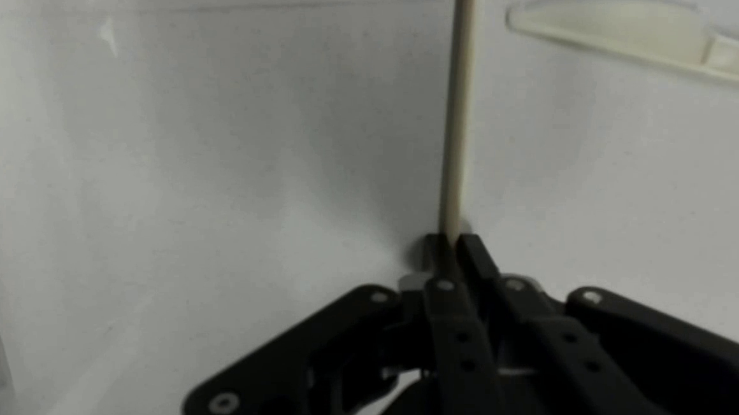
**Question:** I'd like the distance from the camera to the chopstick @ [459, 119].
**Answer:** The chopstick @ [459, 119] sits about 157 mm away.

**Question:** Please tell me the depth of the spot at [28, 255] as seen from the camera.
**Answer:** It's 161 mm away.

**Question:** Between the spot at [725, 119] and the spot at [491, 364], how far is it?
**Answer:** Close to 134 mm.

**Question:** Depth of the spot at [725, 119] from the viewer?
**Answer:** Roughly 160 mm.

